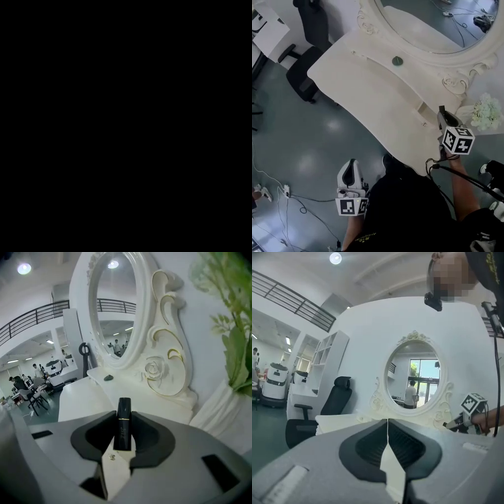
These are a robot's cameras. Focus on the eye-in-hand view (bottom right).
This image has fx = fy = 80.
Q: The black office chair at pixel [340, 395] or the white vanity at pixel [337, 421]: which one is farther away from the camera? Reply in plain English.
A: The black office chair is farther.
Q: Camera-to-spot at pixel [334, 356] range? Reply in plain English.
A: Approximately 1349 mm.
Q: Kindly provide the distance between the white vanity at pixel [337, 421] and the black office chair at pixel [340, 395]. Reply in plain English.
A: About 450 mm apart.
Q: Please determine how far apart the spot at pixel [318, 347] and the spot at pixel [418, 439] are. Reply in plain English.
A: Just about 2345 mm.
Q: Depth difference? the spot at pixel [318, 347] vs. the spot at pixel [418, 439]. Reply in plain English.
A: Around 1687 mm deeper.
